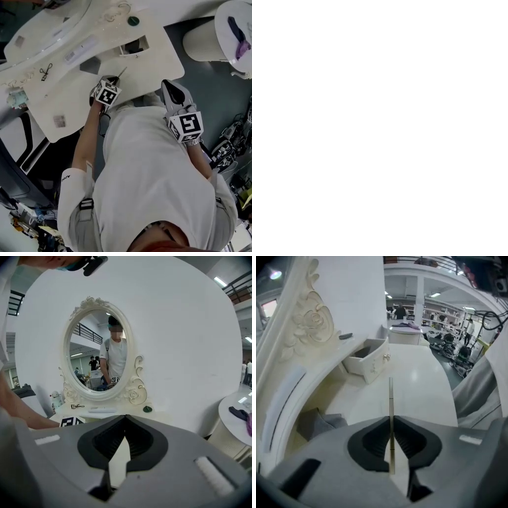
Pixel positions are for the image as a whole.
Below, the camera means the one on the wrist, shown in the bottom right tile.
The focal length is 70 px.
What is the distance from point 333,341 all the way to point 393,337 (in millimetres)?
720

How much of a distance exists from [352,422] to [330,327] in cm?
31.4

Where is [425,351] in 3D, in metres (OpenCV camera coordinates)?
(0.211, -0.152, 0.312)

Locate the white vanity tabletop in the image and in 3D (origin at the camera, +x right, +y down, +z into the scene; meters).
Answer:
(427, 388), at (0.121, 0.019, 0.180)

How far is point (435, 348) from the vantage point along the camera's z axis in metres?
1.674

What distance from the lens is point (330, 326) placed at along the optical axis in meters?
0.207

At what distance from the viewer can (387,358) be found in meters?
0.221

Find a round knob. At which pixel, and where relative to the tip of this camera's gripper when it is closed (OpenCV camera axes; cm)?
(387, 357), offset (-0.4, -12.6, 11.1)

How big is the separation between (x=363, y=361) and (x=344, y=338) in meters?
0.169

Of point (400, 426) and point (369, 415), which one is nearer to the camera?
point (400, 426)

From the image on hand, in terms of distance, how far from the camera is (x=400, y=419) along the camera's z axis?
0.094 m

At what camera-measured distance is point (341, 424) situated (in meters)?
0.139

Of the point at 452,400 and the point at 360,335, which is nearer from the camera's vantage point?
the point at 452,400

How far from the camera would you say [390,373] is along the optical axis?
0.230 m

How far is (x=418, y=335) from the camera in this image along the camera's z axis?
686 millimetres

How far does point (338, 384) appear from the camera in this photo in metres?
0.222

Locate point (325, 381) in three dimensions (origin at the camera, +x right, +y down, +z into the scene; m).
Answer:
(-0.201, -0.002, 0.233)

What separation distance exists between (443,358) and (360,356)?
2084mm

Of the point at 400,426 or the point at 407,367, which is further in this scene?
the point at 407,367
